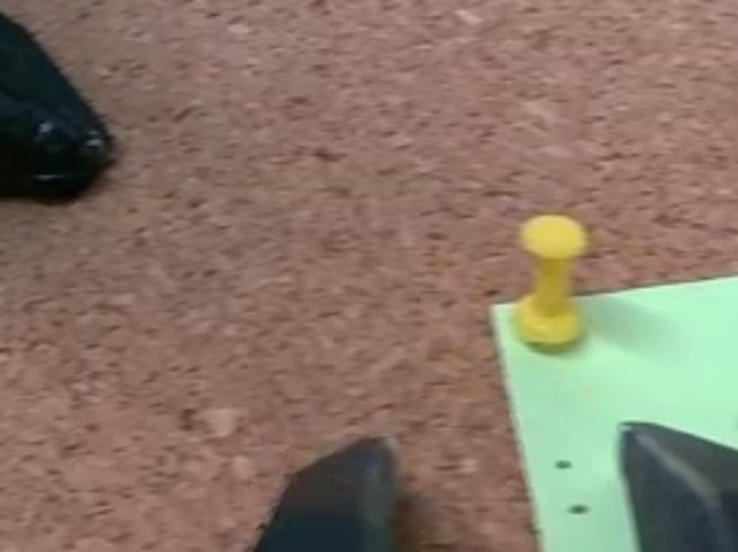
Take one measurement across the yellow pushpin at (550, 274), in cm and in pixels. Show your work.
True size ~ 1.5 cm
Opposite edges: (546, 351), (554, 217)
Size in pixels = sqrt((554 - 546)**2 + (351 - 217)**2) = 134 px
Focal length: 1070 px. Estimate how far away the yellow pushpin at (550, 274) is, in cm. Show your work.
Depth = focal length * true size / size in pixels = 1070 * 1.5 / 134 = 12.0 cm
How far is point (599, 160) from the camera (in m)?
0.14
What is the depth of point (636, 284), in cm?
12.3
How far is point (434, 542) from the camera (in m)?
0.11
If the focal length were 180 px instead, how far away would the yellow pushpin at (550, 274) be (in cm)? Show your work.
Depth = focal length * true size / size in pixels = 180 * 1.5 / 134 = 2.0 cm
